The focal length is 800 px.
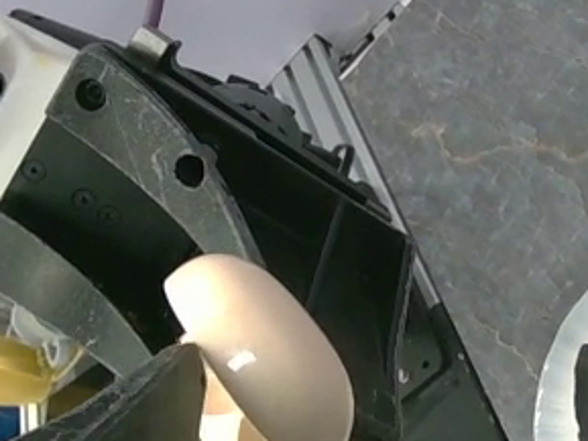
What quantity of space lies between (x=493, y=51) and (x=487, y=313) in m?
0.219

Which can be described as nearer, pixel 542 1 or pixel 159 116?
pixel 159 116

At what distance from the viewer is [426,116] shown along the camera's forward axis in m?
0.661

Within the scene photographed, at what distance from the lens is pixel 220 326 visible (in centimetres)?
14.9

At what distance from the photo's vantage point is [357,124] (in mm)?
726

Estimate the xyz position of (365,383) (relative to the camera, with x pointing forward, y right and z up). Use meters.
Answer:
(0.169, 0.015, -0.035)

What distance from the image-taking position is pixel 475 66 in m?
0.637

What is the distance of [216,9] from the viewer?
0.782 metres

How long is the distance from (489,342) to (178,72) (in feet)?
1.211

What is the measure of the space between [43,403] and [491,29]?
68.4cm

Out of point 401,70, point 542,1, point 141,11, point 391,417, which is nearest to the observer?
point 391,417

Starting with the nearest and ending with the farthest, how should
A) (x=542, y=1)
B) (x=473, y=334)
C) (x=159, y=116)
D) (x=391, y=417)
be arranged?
(x=391, y=417), (x=159, y=116), (x=473, y=334), (x=542, y=1)

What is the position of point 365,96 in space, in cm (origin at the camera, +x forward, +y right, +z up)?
(73.2, 6.7, 11.3)

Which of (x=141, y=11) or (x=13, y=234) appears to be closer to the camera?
(x=13, y=234)

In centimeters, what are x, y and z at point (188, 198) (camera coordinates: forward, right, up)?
(19.6, -2.5, 0.5)

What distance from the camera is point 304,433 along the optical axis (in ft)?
0.472

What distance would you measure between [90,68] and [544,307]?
38.4 cm

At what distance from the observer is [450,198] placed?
60.9cm

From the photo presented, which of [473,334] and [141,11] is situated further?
[141,11]

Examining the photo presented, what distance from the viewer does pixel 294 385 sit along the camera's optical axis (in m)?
0.143

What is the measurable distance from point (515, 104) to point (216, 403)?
488 millimetres

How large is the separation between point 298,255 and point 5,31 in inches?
4.19

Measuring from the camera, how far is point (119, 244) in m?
0.227
